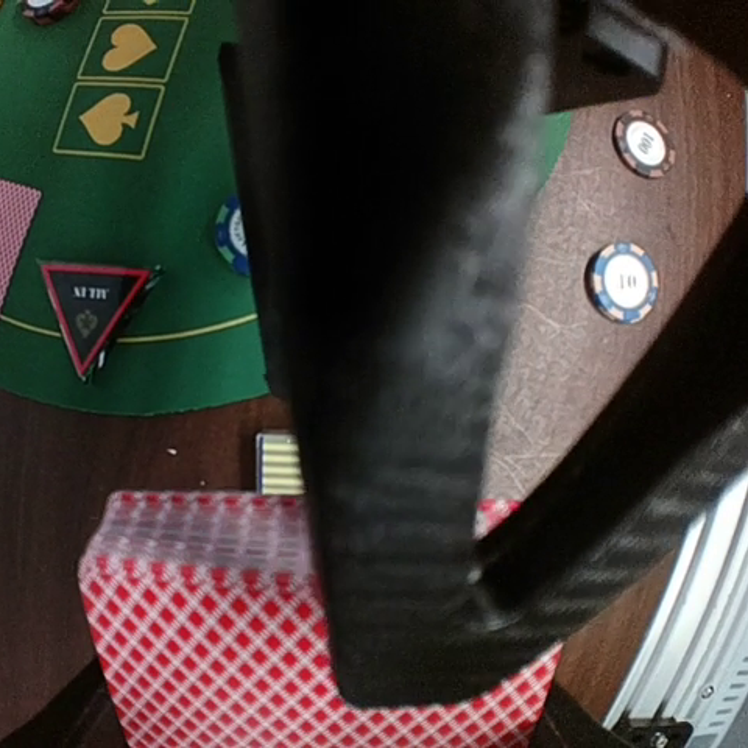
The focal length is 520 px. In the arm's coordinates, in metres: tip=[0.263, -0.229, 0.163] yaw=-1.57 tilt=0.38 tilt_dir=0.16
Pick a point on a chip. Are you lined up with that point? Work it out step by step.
Chip: pixel (624, 279)
Where the gripper would land: (335, 486)
Offset right in the image: about 0.146 m
Offset up in the image: about 0.103 m
Image right, in the arm's axes = (cos(yaw), sin(yaw)) = (cos(-1.57), sin(-1.57)) = (0.001, -1.000)
Image up, in the arm's axes = (-sin(yaw), cos(yaw)) = (1.000, 0.001)
Move = offset right * image right + offset up * image up = 0.146 * (0.001, -1.000) + 0.103 * (1.000, 0.001) = (0.103, -0.146) m
Target = tip + move = (0.263, -0.229) + (0.103, -0.146) = (0.366, -0.375) m
Distance to move = sqrt(0.103^2 + (-0.146)^2) = 0.179 m
Lined up (within 0.02 m)? 0.179 >= 0.02, so no
